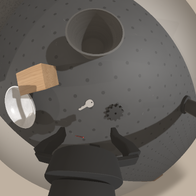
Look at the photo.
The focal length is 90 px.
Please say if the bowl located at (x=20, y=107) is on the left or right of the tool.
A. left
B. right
A.
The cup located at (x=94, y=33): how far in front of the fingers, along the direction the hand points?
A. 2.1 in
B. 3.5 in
B.
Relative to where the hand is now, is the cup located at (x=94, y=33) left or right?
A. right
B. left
A.
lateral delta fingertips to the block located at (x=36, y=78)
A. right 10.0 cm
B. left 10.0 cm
B.
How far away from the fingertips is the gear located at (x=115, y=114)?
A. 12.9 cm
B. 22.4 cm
A.
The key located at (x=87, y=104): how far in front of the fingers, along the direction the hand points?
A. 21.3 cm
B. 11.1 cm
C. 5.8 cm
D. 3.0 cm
B.
